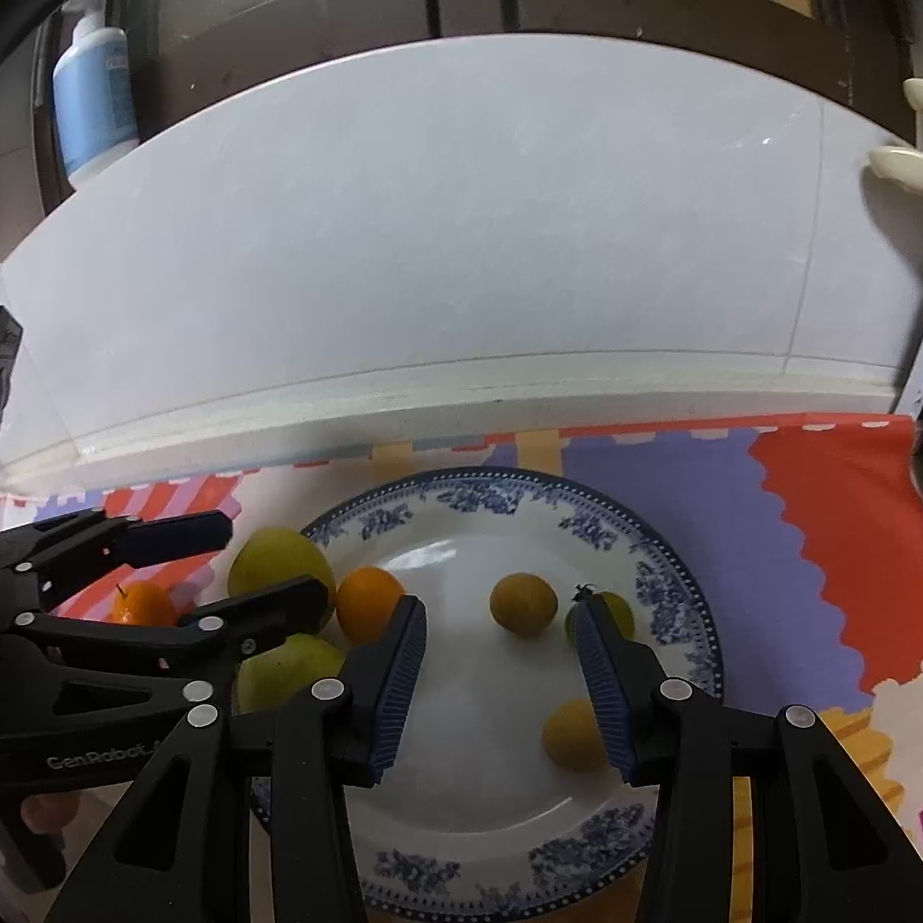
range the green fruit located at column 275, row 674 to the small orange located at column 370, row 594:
2.1 in
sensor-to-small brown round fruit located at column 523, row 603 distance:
6.7 in
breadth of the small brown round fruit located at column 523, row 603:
1.1 in
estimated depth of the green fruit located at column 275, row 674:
5.0 in
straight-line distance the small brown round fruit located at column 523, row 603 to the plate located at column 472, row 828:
3.6 in
